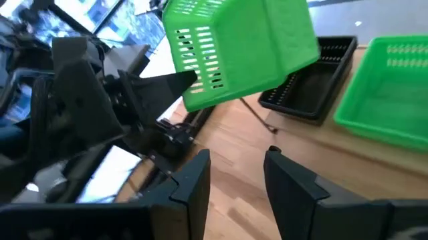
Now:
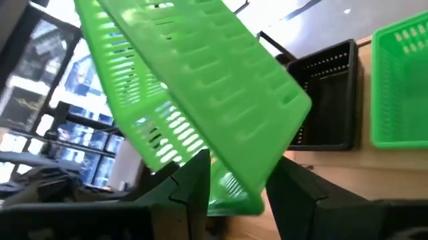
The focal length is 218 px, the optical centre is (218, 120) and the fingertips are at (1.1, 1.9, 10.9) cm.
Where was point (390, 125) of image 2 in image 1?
[353, 108]
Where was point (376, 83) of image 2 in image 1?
[355, 81]
